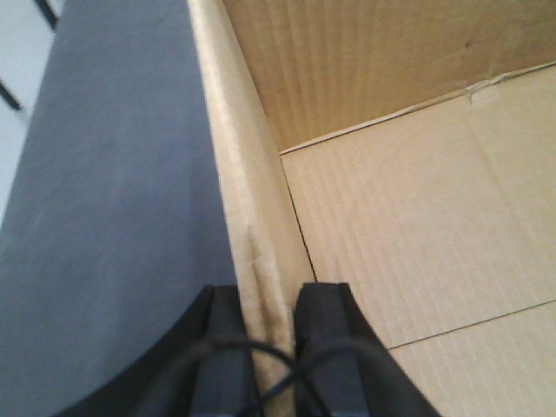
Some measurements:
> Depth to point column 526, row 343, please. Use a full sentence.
In this image, the depth of point column 526, row 343 is roughly 0.263 m.
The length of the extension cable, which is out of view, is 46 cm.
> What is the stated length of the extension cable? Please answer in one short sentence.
The stated length of the extension cable is 46 cm.
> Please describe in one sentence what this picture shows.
The picture shows a close view of an open, empty-looking cardboard box beside a dark blue-grey surface, with the black jaws of a gripper at the box's edge.
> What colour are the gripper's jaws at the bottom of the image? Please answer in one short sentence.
The gripper's jaws are black.
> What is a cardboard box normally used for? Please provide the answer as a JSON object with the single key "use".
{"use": "storing, packing or transporting items"}
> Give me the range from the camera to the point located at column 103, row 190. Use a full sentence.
The point located at column 103, row 190 has a depth from the camera of 0.555 m.
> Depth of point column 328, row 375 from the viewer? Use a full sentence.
Point column 328, row 375 lies at roughly 0.077 m from the camera.
